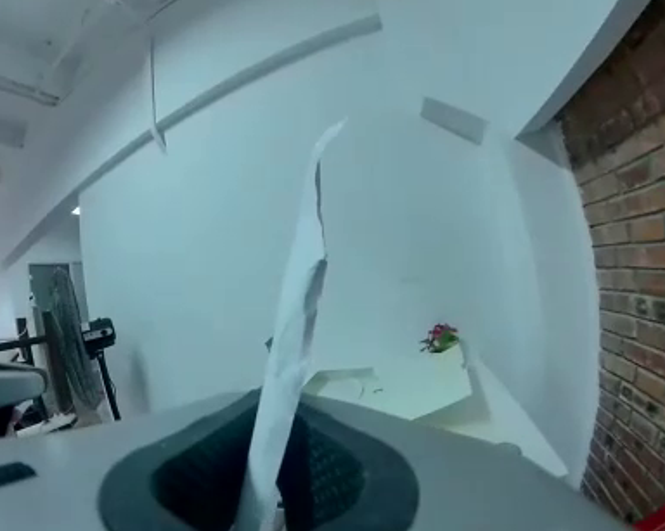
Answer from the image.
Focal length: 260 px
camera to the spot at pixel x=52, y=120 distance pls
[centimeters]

About 150.8 cm

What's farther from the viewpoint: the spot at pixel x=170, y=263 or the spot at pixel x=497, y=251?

The spot at pixel x=170, y=263

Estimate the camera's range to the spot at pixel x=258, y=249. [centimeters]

About 106.9 cm

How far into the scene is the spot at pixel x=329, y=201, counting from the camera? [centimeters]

About 100.8 cm

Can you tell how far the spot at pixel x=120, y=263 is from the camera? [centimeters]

About 127.4 cm

